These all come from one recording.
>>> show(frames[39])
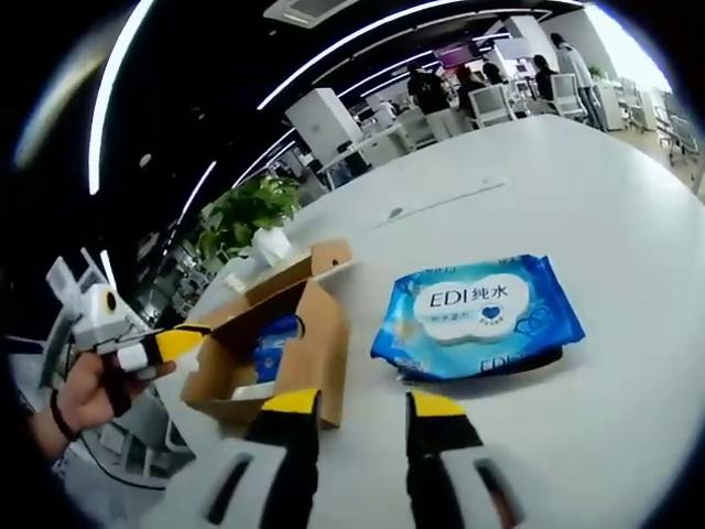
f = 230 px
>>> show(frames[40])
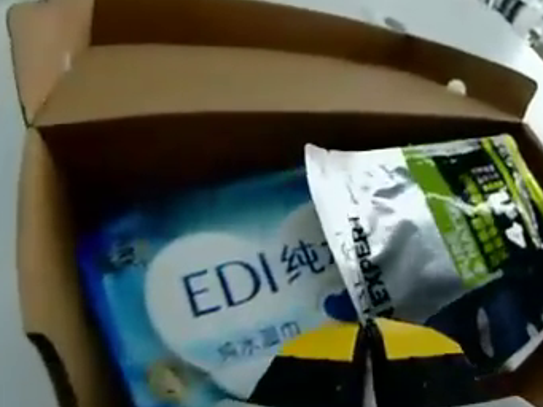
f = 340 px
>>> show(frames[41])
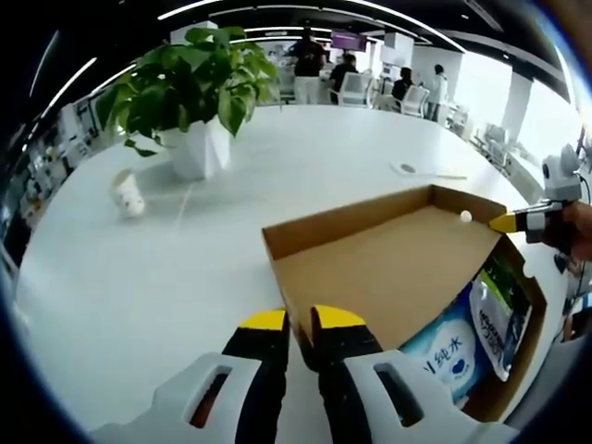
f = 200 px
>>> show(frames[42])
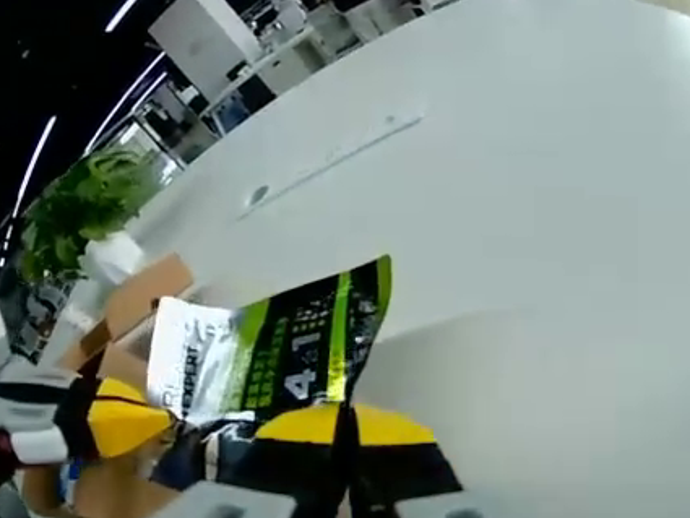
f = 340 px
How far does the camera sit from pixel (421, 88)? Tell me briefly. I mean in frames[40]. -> It's about 22.4 cm away.
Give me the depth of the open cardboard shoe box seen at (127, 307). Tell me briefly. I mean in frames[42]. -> 25.9 cm.
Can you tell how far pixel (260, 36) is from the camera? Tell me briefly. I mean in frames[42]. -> Approximately 440.2 cm.
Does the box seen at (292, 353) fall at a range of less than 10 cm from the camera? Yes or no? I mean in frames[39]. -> no
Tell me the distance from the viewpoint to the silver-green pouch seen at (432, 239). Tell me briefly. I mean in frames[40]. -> 13.3 cm from the camera.
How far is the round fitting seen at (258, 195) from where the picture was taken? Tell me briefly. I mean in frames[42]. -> That's 47.3 cm.
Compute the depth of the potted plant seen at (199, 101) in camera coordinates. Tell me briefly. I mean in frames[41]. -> Its depth is about 23.6 cm.
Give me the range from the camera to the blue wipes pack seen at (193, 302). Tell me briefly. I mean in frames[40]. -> 12.6 cm or so.
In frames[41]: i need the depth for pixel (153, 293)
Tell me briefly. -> 19.4 cm, roughly.
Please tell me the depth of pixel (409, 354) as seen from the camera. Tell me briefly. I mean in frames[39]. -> About 18.7 cm.
